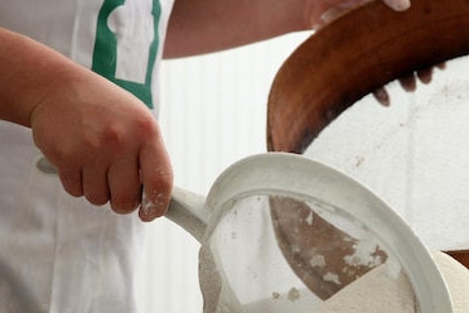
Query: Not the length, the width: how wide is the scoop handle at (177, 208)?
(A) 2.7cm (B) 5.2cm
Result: A
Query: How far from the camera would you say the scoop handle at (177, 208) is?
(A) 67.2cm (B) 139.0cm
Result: B
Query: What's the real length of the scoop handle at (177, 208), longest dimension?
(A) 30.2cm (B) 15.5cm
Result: B
